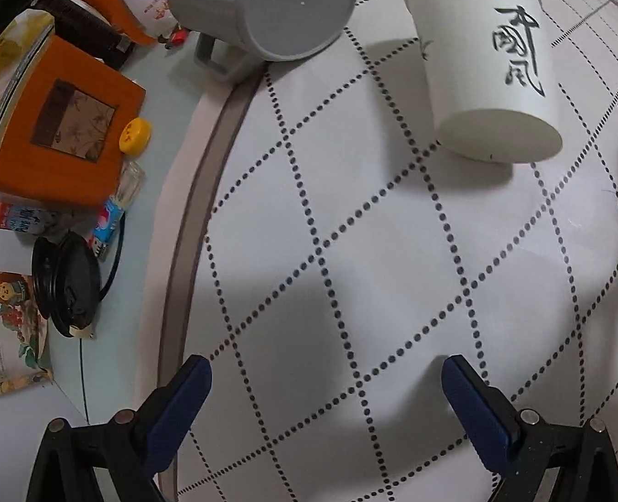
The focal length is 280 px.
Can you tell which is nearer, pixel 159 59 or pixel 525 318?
pixel 525 318

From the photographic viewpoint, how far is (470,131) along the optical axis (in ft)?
0.273

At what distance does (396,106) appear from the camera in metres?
0.122

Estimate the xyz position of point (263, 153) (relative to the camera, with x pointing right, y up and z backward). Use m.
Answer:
(-0.024, 0.052, -0.140)

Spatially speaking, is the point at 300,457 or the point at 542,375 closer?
the point at 542,375

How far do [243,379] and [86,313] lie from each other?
0.156 m

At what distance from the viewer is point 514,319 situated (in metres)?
0.096

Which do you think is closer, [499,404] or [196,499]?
[499,404]

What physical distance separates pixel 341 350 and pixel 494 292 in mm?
73

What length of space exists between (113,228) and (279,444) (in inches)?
7.31

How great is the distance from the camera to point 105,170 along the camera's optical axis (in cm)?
17.2

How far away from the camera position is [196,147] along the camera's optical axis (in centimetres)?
15.6

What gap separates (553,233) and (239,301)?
0.158 meters

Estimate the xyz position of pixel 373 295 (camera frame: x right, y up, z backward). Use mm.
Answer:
(27, -19, -117)

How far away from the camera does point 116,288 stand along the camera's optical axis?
17.6 centimetres

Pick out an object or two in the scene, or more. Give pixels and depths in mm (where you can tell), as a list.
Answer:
- yellow cap (135, 136): 170 mm
- orange box (62, 124)
- grey mug (263, 5)
- black lid (63, 282)

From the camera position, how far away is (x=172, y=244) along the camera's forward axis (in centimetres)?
15.3

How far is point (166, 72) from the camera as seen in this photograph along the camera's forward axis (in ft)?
0.627
